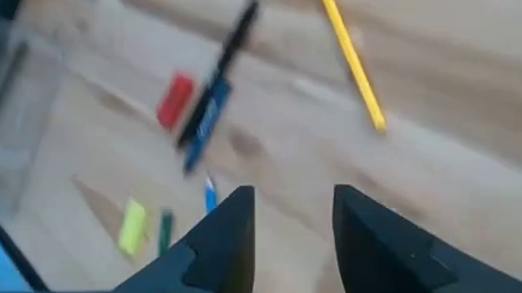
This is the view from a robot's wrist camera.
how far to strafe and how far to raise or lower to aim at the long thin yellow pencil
right 0.047 m, up 0.019 m
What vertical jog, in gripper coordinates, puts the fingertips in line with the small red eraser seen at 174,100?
down 0.053 m
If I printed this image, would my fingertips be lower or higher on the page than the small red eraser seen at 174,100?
lower
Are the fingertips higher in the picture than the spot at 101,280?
yes
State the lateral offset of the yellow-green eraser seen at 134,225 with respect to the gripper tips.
left 0.127 m
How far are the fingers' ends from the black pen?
0.265 m
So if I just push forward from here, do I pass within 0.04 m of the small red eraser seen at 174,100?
no
